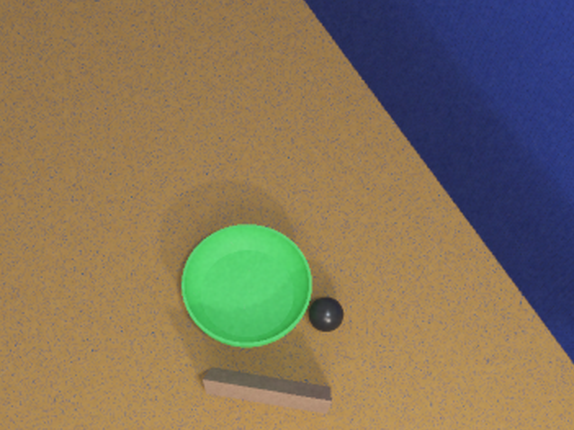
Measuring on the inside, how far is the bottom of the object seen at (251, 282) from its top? 1.0 in.
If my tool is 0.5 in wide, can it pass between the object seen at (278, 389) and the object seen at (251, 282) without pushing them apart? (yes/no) Yes.
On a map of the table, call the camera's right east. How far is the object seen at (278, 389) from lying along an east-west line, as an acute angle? 9 degrees.
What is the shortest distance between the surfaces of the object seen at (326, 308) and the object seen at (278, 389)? 2.0 in.
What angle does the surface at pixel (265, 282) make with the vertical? 90 degrees.
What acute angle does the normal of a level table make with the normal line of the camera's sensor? 27 degrees.
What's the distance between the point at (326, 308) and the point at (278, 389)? 3.7 in.
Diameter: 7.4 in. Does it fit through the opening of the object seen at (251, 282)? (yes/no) No.
